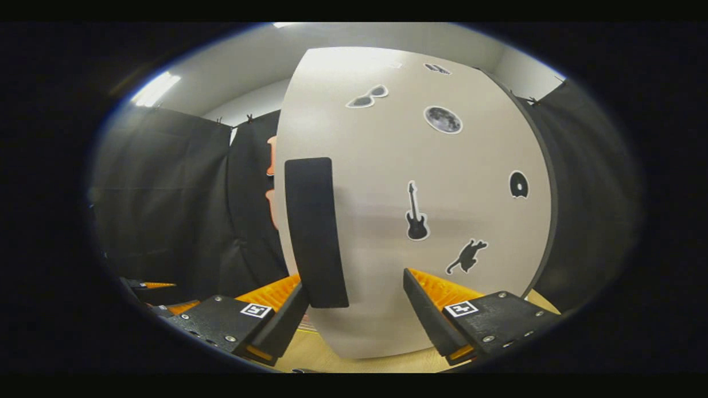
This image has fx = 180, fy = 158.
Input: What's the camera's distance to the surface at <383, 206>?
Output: 14.9 centimeters
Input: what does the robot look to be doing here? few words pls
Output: gripping or approaching a large panel
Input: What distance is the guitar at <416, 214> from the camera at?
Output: 14.8 centimeters
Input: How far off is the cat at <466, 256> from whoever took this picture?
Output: 14.3 centimeters
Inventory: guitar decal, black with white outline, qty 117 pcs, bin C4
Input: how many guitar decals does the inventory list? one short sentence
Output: The inventory lists 117 pcs of the guitar decal.
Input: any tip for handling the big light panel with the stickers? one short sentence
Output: Keep it steady and close the jaws gently so it doesn't tip or get scratched.
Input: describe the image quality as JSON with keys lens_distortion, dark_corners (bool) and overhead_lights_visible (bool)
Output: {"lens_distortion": "strong fisheye", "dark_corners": true, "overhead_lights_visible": true}
